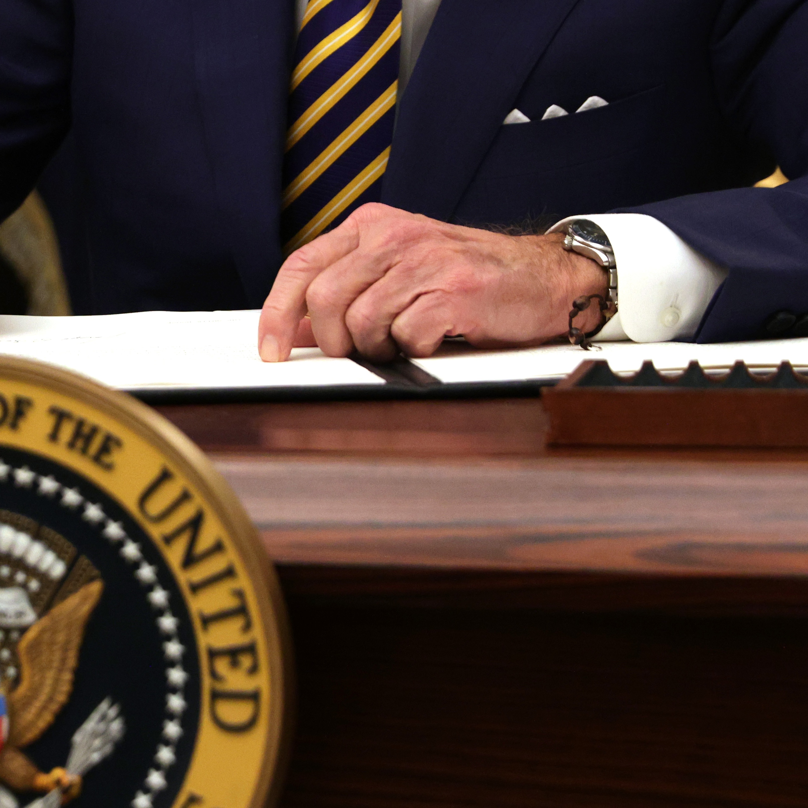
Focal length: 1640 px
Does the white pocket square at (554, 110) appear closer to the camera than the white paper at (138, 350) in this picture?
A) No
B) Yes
A)
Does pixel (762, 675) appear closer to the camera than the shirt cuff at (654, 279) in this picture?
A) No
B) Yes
B)
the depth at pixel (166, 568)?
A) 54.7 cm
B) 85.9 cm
A)
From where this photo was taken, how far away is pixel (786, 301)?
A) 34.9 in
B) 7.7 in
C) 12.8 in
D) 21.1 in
A)
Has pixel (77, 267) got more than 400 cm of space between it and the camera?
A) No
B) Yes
A)
